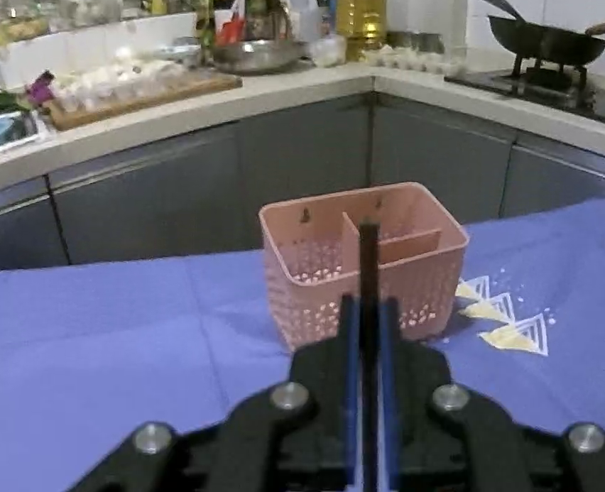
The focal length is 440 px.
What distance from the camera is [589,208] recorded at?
24.30 inches

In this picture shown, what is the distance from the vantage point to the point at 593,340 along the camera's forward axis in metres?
0.38

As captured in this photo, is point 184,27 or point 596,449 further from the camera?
point 184,27

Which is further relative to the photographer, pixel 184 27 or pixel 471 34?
pixel 471 34

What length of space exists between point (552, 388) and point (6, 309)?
58.4 centimetres

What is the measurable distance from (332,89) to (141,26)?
2.000 ft

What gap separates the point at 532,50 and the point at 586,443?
3.246 ft

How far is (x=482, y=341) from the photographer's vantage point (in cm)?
39.2

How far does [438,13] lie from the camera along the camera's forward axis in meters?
1.22

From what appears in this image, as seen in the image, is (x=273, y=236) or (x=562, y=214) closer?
(x=273, y=236)

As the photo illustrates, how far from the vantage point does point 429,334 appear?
1.316 ft

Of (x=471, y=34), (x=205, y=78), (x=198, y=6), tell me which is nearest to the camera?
(x=205, y=78)

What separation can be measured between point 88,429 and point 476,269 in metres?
0.45

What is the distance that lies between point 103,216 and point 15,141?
0.675 ft

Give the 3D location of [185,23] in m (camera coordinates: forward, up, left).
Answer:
(1.144, 0.639, 0.364)

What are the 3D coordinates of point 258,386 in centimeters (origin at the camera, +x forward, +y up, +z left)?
(35.8, -11.9, 3.9)

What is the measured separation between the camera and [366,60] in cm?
110.4

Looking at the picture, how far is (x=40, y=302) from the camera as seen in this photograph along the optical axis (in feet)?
1.46

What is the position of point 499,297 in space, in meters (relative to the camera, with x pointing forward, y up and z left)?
(0.450, -0.060, -0.216)

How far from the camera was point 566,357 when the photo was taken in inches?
14.26

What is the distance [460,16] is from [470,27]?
2.16 inches

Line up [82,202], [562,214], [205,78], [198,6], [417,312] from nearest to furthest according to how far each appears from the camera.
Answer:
1. [417,312]
2. [562,214]
3. [82,202]
4. [205,78]
5. [198,6]

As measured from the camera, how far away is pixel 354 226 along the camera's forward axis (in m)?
0.40
